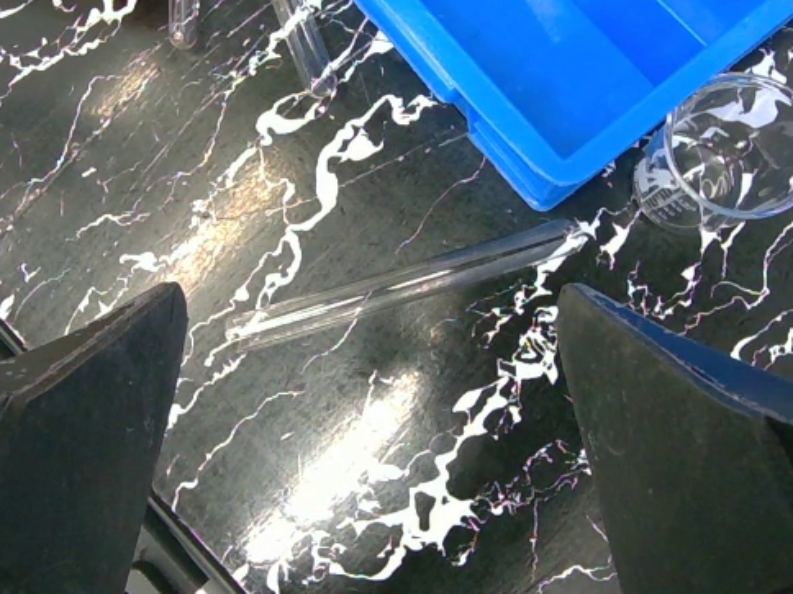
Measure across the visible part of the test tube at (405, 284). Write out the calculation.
Real span ≈ 18.4 cm
Opposite edges: (230, 337), (580, 233)
Span in pixels = sqrt((580 - 230)^2 + (337 - 233)^2) = 365 px
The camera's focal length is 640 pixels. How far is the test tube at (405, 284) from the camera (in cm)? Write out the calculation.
Distance from the camera = focal length * real span / span in pixels = 640 * 18.4 / 365 = 32.3 cm
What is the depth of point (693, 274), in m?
0.304
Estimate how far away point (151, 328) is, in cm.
12.6
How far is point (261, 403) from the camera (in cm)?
32.2
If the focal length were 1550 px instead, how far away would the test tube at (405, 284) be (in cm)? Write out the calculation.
Distance from the camera = focal length * real span / span in pixels = 1550 * 18.4 / 365 = 78.1 cm
